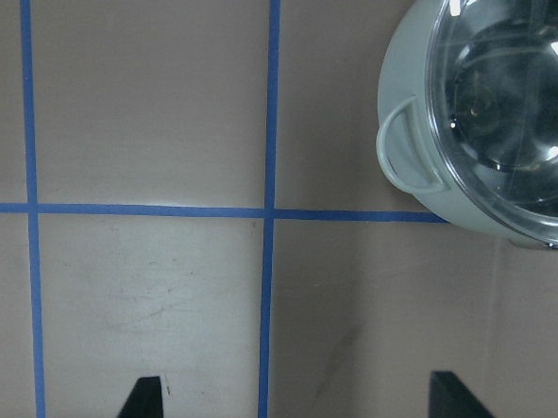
**For alignment with the lid at (492, 98), would you move the gripper left or right? Format: JSON**
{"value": "right"}

**Is the lid at (492, 98) still farther away than 10 centimeters along the line the tool tip is pointing? Format: JSON**
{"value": true}

